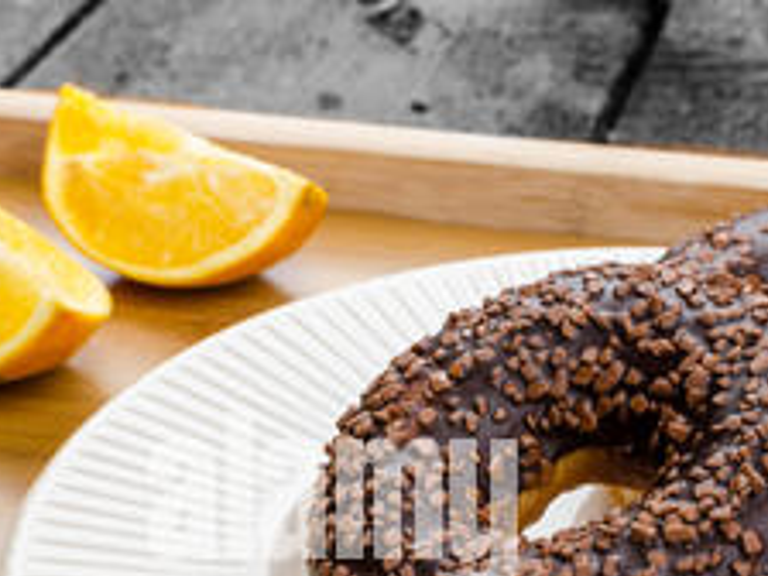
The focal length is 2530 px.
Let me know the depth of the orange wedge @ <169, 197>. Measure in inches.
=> Its depth is about 20.3 in.
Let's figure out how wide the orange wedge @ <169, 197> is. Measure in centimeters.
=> Probably around 3.1 cm.
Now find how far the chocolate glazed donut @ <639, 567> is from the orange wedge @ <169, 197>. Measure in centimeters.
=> Looks like 16.7 cm.
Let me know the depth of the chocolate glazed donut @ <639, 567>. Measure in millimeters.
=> About 389 mm.
